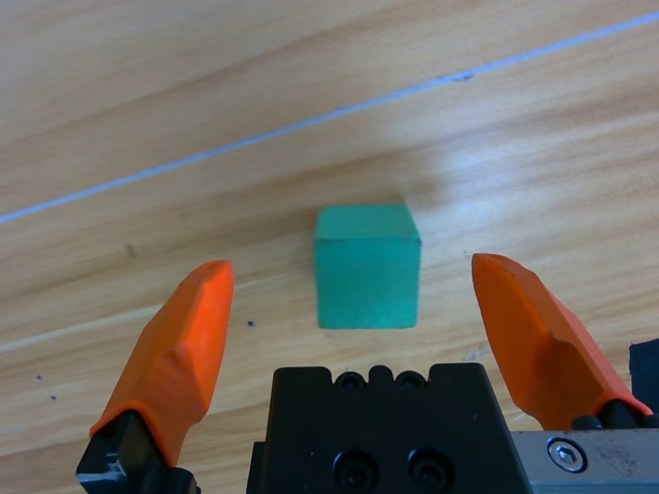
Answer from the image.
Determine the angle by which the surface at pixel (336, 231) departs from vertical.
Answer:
2°
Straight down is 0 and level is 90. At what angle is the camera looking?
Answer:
23°
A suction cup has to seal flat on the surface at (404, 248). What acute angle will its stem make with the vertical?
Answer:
2°
